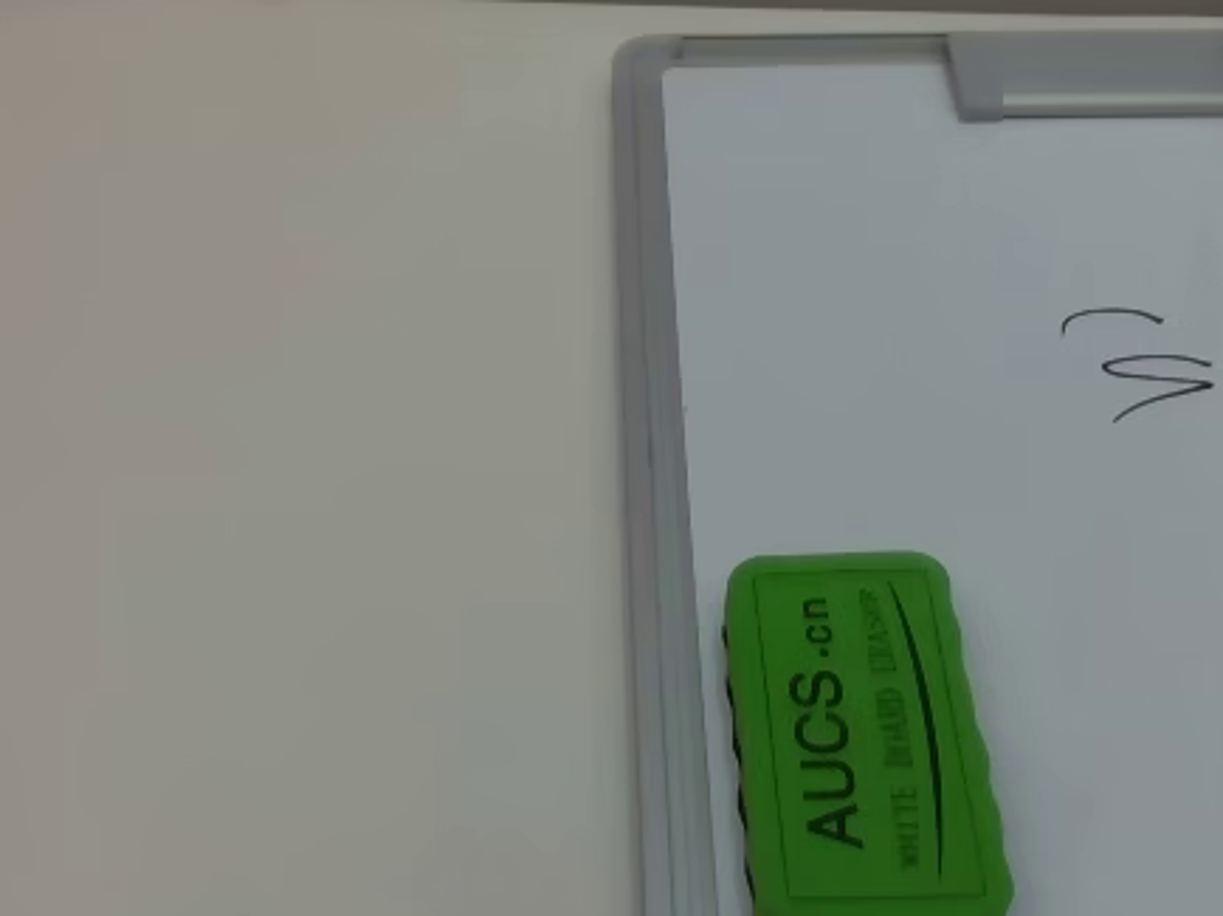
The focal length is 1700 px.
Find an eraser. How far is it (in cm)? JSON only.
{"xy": [872, 815], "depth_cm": 40.3}
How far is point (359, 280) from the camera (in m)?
0.554
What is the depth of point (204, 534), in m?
0.491
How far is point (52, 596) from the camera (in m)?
0.476
